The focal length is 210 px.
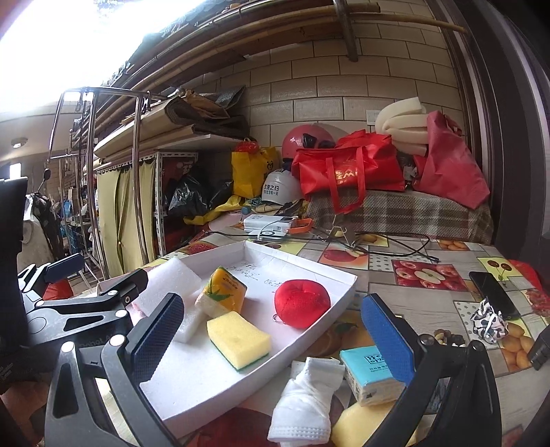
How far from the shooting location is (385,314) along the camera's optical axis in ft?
0.275

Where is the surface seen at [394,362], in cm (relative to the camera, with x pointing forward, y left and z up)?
(6.5, -5.1, -5.4)

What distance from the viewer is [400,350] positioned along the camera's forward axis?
0.207 ft

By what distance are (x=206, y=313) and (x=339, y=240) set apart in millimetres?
417

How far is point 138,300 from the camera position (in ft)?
0.653

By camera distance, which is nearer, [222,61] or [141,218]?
[141,218]

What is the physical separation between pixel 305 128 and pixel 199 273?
29.88 inches

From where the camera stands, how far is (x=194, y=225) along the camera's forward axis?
4.013 ft

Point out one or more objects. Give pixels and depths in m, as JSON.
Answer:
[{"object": "red plush apple", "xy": [302, 302], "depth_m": 0.216}, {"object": "power bank", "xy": [272, 223], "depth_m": 0.597}, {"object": "yellow tissue pack", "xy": [223, 291], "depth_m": 0.246}, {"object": "fruit-print tablecloth", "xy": [430, 275], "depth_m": 0.326}, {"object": "blue tissue pack", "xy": [369, 374], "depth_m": 0.115}, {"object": "yellow sponge", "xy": [239, 338], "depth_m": 0.182}]

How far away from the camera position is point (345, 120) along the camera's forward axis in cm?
91.4

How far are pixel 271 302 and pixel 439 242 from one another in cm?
50.7

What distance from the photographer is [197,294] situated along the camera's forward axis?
24.6 centimetres

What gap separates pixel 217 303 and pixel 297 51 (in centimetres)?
133.3

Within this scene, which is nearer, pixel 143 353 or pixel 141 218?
pixel 143 353

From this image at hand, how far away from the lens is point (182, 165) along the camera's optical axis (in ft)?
3.599

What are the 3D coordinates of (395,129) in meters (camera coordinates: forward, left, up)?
(0.626, -0.462, 0.389)

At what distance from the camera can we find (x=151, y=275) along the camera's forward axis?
0.741 ft

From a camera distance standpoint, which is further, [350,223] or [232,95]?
[232,95]
